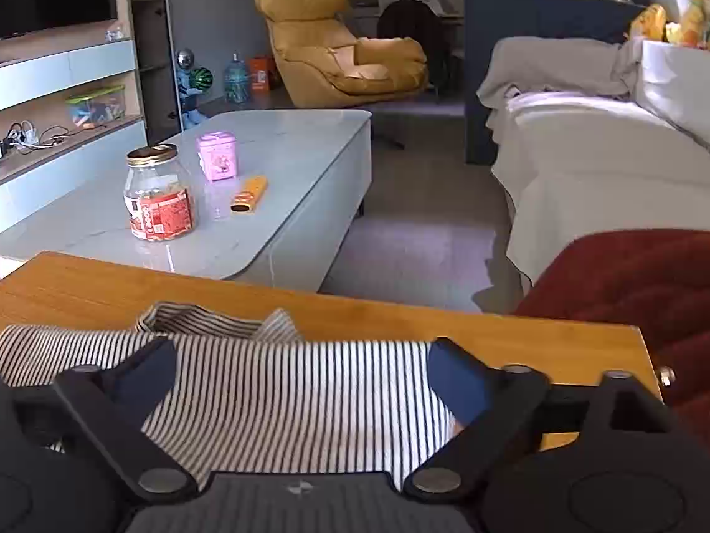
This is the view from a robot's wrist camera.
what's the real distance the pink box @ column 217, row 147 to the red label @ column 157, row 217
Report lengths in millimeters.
about 287 mm

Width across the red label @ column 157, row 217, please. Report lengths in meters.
about 0.071 m

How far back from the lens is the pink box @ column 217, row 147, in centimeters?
about 95.2 cm

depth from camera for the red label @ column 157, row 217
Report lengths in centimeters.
about 71.6 cm

